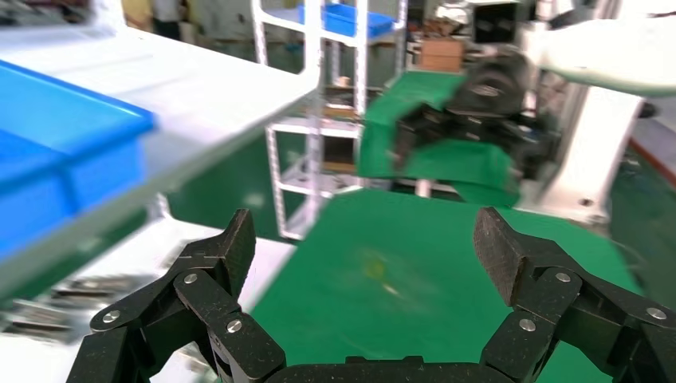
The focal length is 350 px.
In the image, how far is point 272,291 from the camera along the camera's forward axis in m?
0.56

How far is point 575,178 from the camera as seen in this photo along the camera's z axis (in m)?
1.75

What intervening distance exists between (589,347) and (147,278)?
2.639ft

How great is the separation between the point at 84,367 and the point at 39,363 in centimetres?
68.2

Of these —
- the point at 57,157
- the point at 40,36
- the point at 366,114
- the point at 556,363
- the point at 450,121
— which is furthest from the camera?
the point at 366,114

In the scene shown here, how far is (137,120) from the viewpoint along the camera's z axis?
11.13 inches

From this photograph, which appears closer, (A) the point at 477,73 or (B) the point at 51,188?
(B) the point at 51,188

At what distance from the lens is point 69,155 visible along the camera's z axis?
229 mm

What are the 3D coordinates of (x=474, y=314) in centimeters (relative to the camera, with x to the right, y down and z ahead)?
(20.9, 18.3, 53.1)

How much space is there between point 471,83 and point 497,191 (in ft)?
3.82

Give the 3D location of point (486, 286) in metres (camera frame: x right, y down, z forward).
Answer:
(0.249, 0.153, 0.582)

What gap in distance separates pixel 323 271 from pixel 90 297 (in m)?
0.47

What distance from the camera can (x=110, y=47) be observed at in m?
0.66

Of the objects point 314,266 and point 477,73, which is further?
point 314,266

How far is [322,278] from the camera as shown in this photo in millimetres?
589

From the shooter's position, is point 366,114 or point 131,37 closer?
point 131,37

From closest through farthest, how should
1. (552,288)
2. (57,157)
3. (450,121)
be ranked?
(552,288), (57,157), (450,121)

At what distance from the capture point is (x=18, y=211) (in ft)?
0.70

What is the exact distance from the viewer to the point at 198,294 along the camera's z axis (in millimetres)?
99

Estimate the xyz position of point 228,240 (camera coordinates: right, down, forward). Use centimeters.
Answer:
(-4.1, 1.7, 12.9)

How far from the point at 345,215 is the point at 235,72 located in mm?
361

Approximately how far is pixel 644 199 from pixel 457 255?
314.1 centimetres

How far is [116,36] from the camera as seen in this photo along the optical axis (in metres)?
0.72
